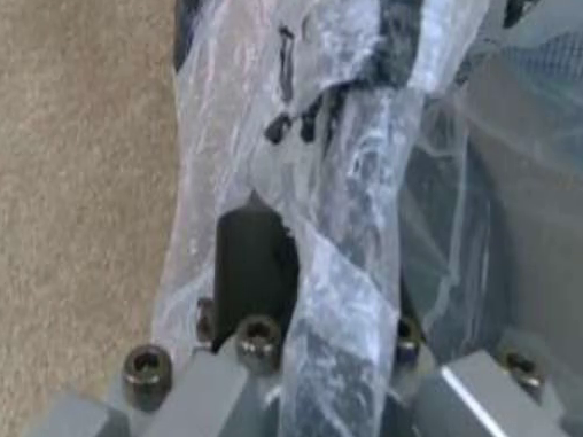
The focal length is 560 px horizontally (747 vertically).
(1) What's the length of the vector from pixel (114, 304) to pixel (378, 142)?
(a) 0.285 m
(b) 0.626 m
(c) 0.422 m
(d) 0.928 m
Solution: (a)
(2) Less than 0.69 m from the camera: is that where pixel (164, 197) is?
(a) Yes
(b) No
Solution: (a)
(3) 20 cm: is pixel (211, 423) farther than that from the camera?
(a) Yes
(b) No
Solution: (b)
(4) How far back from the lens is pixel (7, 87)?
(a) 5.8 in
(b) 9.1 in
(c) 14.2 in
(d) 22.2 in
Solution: (c)
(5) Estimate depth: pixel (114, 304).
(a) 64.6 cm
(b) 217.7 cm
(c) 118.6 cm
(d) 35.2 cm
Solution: (d)
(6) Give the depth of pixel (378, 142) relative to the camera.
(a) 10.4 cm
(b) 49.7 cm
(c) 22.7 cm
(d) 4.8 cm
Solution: (a)
